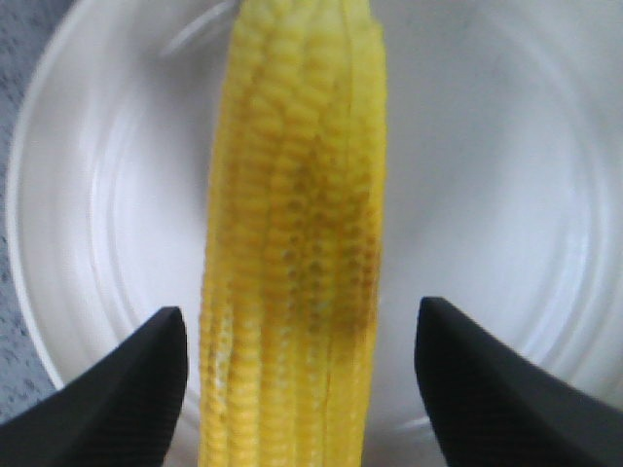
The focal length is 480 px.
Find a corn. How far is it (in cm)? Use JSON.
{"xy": [297, 174], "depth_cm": 11.2}
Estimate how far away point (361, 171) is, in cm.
11.7
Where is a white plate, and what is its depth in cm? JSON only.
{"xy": [504, 197], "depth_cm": 15.2}
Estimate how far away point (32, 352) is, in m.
0.194
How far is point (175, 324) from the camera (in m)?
0.105
